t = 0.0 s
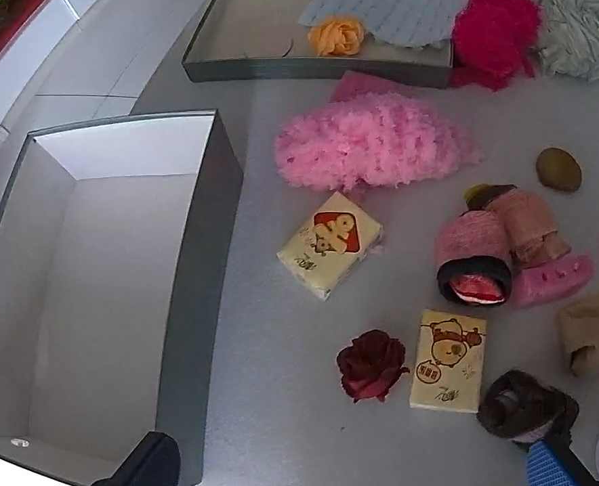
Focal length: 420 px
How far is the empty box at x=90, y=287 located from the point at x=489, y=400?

15 inches

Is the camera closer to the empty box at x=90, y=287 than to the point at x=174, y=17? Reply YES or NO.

YES

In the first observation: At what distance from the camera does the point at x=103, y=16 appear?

59 inches

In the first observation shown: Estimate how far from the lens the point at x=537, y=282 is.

12 inches

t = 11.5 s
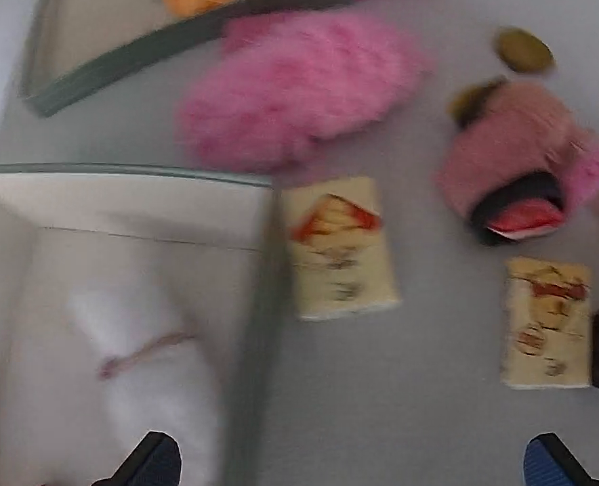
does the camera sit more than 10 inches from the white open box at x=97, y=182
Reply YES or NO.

NO

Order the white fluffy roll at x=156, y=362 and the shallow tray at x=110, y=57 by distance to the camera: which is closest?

the white fluffy roll

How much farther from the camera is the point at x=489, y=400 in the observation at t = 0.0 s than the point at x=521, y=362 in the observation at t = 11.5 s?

3 inches

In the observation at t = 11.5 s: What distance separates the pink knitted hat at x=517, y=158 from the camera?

8 inches

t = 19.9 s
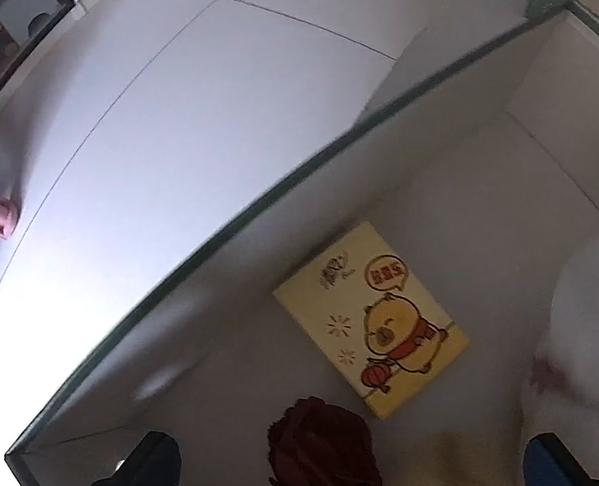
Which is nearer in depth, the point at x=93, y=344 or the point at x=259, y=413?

the point at x=259, y=413

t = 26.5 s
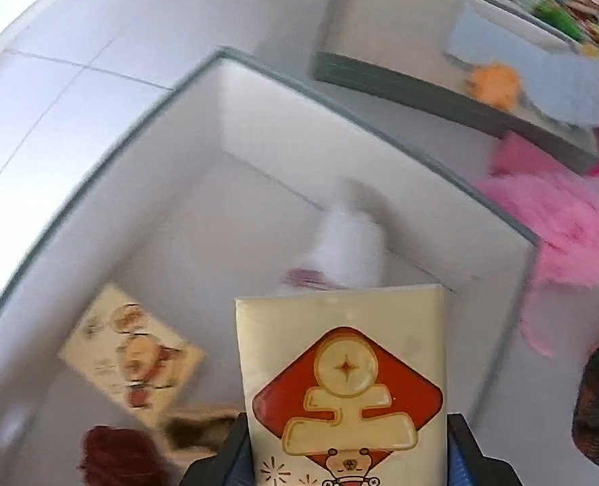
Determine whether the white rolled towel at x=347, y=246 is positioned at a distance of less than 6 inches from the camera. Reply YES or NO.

NO

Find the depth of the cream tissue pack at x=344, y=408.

4 inches

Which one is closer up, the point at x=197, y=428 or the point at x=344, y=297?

the point at x=344, y=297

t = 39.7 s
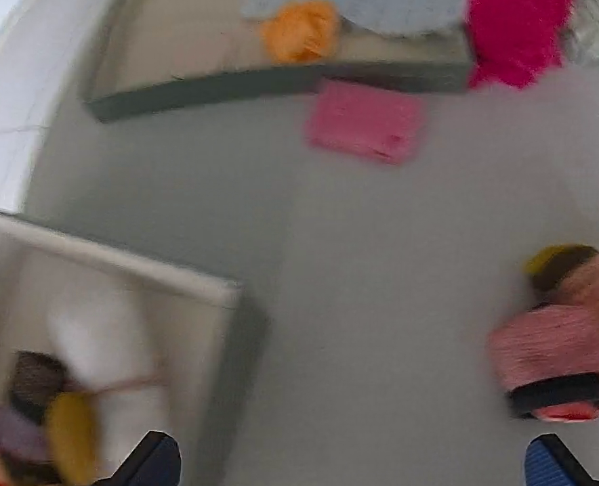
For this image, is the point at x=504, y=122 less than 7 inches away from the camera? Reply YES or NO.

NO

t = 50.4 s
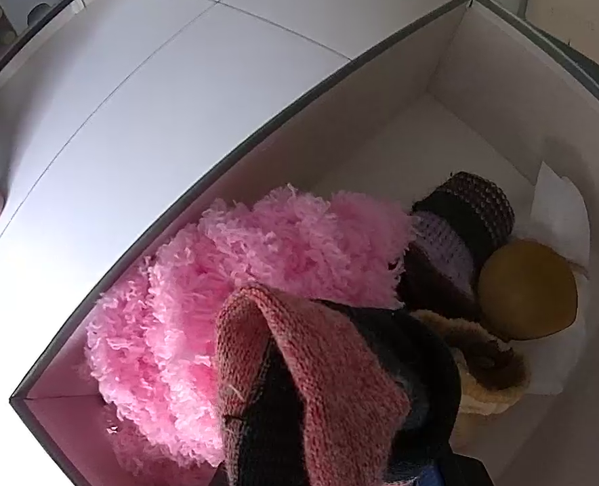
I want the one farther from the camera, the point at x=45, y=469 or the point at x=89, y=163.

the point at x=89, y=163

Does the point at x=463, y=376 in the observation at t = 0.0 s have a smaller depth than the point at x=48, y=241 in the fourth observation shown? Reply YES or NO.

NO

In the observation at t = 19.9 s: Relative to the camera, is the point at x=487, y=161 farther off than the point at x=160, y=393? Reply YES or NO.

YES

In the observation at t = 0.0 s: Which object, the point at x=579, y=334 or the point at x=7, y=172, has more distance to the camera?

the point at x=7, y=172

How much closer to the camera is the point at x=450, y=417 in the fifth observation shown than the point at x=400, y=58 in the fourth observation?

6 inches

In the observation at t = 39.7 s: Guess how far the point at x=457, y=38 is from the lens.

11 inches

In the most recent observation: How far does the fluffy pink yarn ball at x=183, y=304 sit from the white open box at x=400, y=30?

6 inches

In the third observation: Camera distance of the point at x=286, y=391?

7 inches

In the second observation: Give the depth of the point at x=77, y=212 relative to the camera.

9 inches

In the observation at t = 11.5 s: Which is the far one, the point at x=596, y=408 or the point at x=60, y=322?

the point at x=60, y=322

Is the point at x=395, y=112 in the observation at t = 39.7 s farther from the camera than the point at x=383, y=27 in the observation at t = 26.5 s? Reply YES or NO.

NO

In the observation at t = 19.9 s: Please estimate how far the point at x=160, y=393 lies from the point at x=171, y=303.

4 inches

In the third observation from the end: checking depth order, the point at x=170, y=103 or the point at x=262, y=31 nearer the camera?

the point at x=170, y=103

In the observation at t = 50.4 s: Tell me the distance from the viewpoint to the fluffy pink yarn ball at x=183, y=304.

4 inches

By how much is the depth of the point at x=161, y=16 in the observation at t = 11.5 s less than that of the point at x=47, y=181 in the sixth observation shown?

22 inches

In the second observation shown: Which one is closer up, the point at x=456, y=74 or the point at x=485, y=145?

the point at x=485, y=145

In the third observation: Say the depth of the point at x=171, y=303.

4 inches

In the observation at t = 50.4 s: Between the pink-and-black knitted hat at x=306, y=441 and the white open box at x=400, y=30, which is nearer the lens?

the pink-and-black knitted hat

